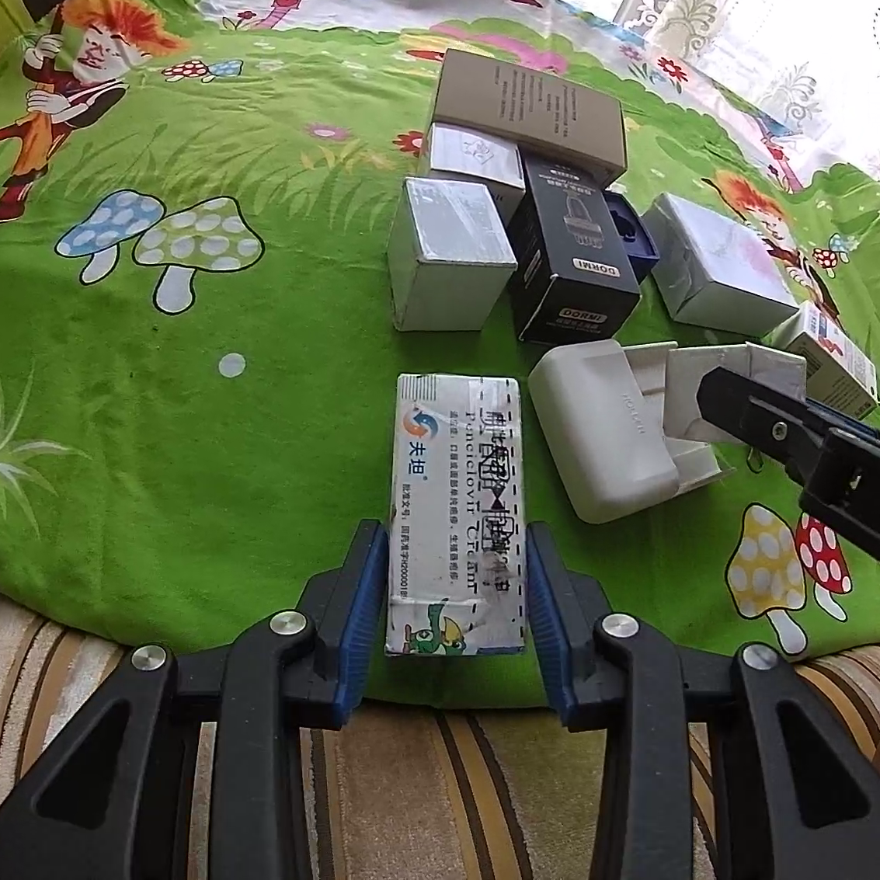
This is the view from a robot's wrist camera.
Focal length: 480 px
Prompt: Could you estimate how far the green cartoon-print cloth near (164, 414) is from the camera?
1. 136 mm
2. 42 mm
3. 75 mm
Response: 1

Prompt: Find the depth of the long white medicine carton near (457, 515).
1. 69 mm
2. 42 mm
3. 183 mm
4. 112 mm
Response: 4

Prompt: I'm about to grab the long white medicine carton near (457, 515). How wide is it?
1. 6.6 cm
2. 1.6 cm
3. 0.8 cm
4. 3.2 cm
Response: 4

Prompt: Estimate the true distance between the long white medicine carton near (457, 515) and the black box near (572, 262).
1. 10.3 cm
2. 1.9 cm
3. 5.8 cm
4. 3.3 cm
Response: 1

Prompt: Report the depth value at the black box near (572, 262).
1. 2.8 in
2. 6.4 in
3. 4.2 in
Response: 2

